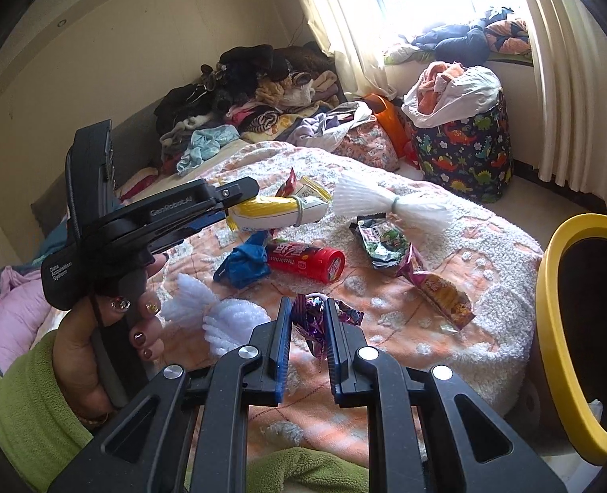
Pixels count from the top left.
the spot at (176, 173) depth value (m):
1.2
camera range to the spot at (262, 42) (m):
1.8
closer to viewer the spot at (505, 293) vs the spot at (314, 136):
spot at (505, 293)
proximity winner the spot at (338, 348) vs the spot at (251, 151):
spot at (338, 348)
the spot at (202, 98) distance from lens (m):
1.4
